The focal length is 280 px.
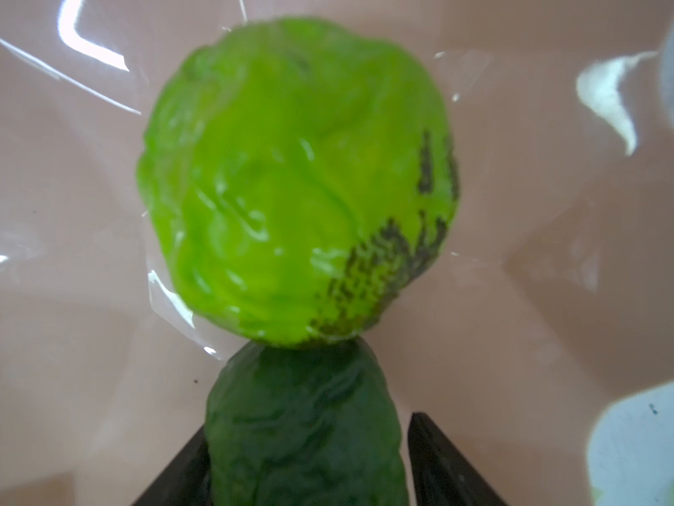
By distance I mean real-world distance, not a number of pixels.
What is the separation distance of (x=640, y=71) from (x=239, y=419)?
13.5cm

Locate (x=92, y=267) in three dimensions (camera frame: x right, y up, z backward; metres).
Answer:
(-0.083, -0.004, -0.089)

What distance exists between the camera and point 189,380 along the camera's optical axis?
0.110 m

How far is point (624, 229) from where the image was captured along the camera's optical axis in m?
0.095

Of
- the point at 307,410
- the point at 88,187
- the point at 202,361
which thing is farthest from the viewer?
the point at 202,361

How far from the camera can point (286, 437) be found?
62mm

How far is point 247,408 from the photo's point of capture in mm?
65

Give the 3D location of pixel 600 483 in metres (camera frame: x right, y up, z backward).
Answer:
(0.153, -0.126, -0.170)

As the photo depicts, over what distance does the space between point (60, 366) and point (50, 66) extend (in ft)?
0.284

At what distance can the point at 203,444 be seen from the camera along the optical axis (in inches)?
2.88

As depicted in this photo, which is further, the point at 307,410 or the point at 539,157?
the point at 539,157

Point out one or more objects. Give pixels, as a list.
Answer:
- bright green lime (293, 184)

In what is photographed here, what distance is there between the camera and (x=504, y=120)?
86 millimetres

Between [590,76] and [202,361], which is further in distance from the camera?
[202,361]

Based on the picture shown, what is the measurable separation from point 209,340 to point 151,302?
0.026 metres

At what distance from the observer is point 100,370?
96mm

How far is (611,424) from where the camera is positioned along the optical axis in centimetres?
16.0
